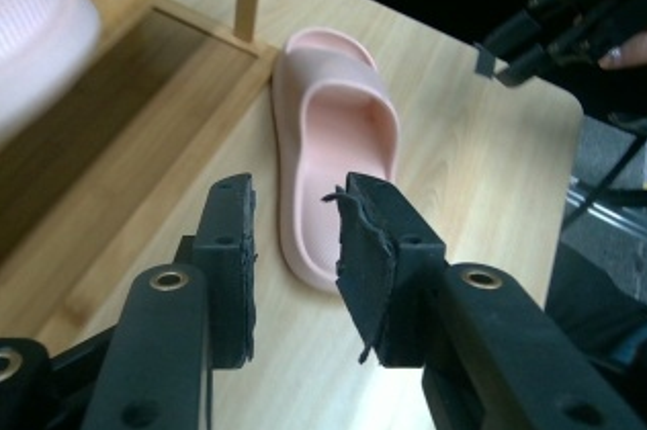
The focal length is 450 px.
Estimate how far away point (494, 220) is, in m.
0.40
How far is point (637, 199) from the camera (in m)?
1.06
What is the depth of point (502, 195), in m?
0.41
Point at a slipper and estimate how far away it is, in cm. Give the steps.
Position in the image: (336, 117)
Endpoints: (280, 162), (395, 155)
Span in the image = sqrt((395 - 280)**2 + (162 - 155)**2) = 115 px
Real span ~ 9.4 cm
Depth = focal length * real span / span in the image = 450 * 9.4 / 115 = 36.8 cm
